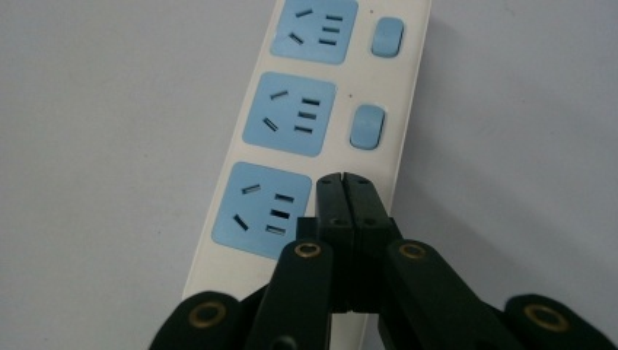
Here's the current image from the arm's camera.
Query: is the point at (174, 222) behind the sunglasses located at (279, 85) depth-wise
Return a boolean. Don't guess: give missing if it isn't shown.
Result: missing
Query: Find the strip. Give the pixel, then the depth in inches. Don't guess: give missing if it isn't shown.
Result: (306, 118), 5.1 inches
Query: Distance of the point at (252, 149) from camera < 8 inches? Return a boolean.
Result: True
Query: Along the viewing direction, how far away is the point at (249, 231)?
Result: About 4.8 inches.
